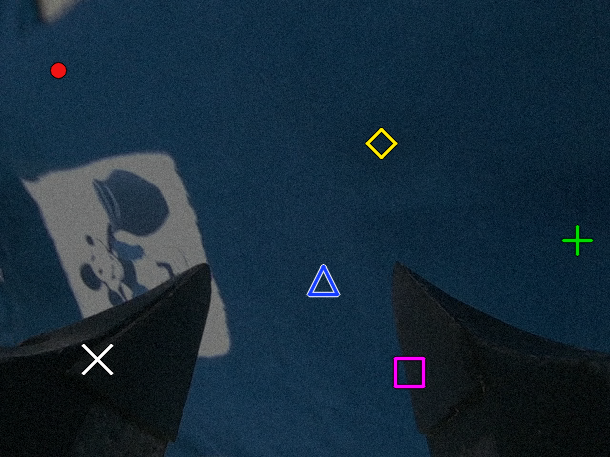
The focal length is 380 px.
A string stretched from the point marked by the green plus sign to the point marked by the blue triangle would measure 5.8 inches.
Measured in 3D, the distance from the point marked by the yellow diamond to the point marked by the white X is 7.1 inches.
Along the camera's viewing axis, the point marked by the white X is 2.8 inches out.
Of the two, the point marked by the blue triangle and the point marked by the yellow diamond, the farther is the point marked by the blue triangle.
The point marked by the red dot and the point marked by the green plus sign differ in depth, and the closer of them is the point marked by the green plus sign.
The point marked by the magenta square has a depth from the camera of 4.8 inches.
